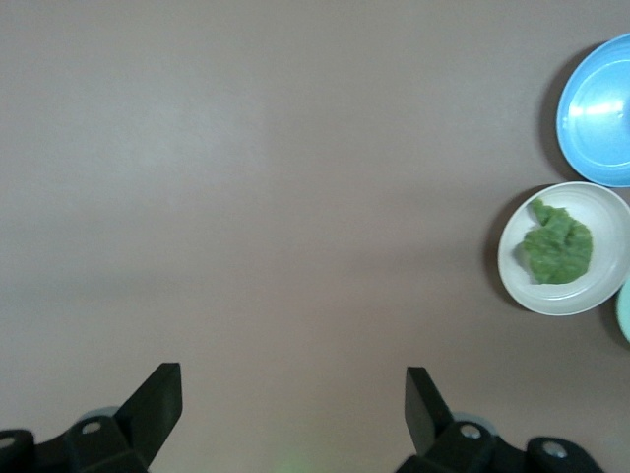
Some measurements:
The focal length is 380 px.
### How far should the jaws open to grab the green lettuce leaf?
98 mm

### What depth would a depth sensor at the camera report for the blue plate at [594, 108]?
520 mm

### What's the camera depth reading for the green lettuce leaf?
542 mm

